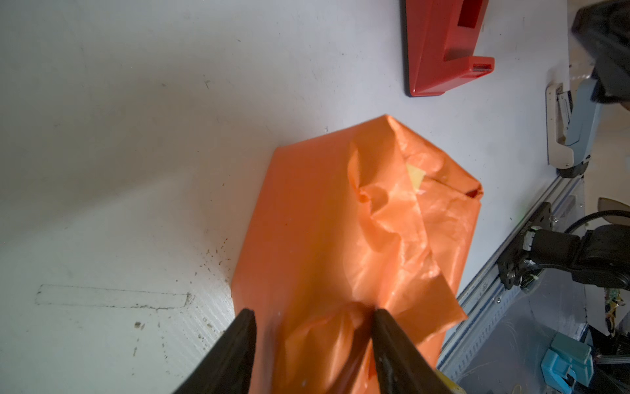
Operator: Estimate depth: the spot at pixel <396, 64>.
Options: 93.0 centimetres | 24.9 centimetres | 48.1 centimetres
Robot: 24.9 centimetres
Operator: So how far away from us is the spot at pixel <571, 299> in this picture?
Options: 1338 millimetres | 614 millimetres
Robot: 614 millimetres
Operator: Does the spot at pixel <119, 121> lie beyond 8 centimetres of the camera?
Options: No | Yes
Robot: Yes
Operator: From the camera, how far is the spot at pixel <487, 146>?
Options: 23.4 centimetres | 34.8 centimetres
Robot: 34.8 centimetres
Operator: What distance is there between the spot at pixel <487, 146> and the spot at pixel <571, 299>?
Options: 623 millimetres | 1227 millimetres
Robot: 623 millimetres
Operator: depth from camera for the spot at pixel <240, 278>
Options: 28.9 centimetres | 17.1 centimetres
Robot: 17.1 centimetres
